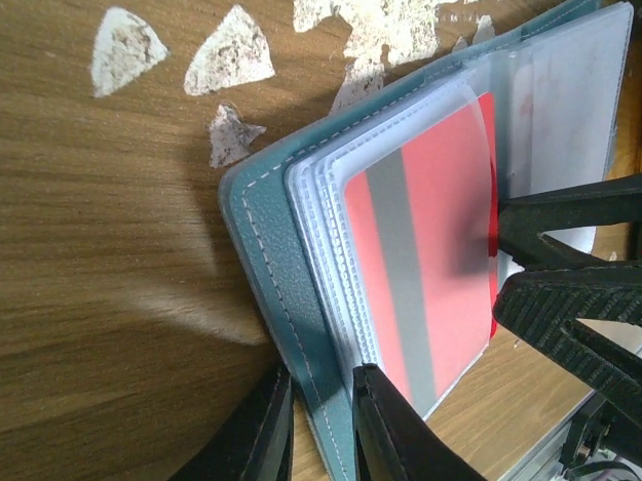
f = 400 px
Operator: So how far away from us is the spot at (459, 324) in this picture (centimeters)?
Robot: Somewhere near 12.1 centimeters.
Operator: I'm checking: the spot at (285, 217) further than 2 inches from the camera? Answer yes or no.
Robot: yes
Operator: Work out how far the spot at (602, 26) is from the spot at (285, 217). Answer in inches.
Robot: They're about 4.6 inches apart.
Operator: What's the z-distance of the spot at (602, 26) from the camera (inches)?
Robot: I'd estimate 4.7 inches.
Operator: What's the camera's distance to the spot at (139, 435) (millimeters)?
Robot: It's about 75 millimeters away.
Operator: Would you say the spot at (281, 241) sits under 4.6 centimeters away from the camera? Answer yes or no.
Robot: no
